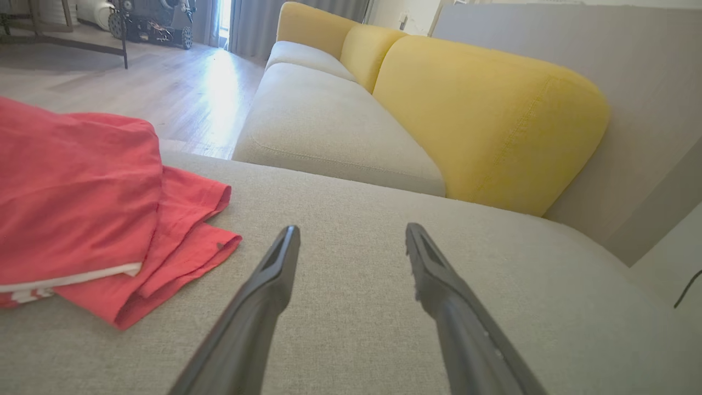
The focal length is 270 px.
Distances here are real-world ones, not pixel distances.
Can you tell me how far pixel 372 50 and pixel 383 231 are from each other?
165.3cm

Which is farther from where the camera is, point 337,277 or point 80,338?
point 337,277

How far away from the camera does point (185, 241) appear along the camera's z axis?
0.248 m

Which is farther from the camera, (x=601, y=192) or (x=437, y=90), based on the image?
(x=437, y=90)

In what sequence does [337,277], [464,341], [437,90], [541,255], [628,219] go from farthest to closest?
[437,90] → [628,219] → [541,255] → [337,277] → [464,341]

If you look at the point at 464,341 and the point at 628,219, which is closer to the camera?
the point at 464,341

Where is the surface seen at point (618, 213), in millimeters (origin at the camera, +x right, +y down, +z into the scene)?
(683, 10, 653)

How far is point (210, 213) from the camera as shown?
28.9 centimetres

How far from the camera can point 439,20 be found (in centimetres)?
161.0

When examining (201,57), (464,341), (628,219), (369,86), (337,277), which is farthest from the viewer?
(201,57)

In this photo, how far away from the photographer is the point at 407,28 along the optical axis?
1981 millimetres

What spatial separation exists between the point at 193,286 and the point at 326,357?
127 mm

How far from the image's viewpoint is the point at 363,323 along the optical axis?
243mm

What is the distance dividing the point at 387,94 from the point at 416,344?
1325 mm

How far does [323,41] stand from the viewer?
8.184ft

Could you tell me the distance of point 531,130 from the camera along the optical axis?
2.056 feet

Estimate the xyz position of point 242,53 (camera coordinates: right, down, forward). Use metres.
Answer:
(-1.293, -1.871, 3.151)

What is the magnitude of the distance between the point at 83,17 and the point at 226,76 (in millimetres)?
1603

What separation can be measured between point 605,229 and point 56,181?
1.014 metres

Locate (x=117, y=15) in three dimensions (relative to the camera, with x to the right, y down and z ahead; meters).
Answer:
(-2.059, -1.713, 2.213)

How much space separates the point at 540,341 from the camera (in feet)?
0.931

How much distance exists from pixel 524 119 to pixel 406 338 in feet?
2.019

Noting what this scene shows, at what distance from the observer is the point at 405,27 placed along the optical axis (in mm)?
2021
